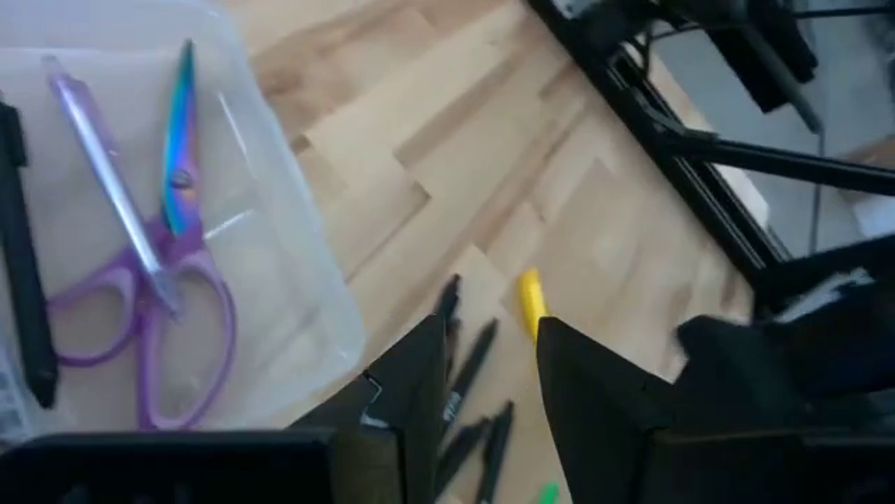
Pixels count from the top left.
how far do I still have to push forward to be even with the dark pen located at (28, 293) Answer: about 2.6 in
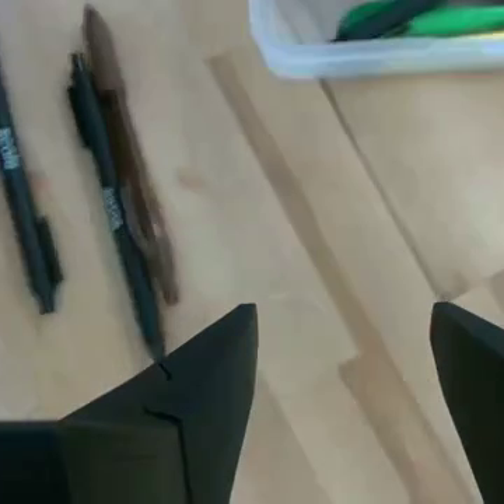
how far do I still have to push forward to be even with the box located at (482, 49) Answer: about 4.7 in
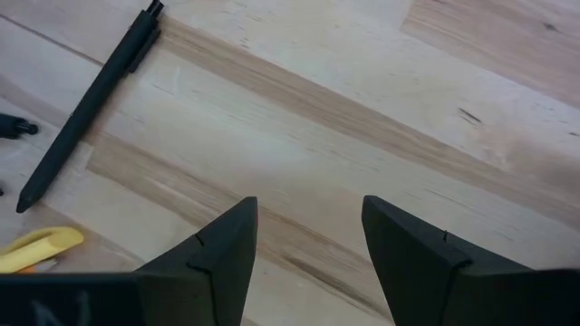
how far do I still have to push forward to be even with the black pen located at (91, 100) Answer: about 2.8 in
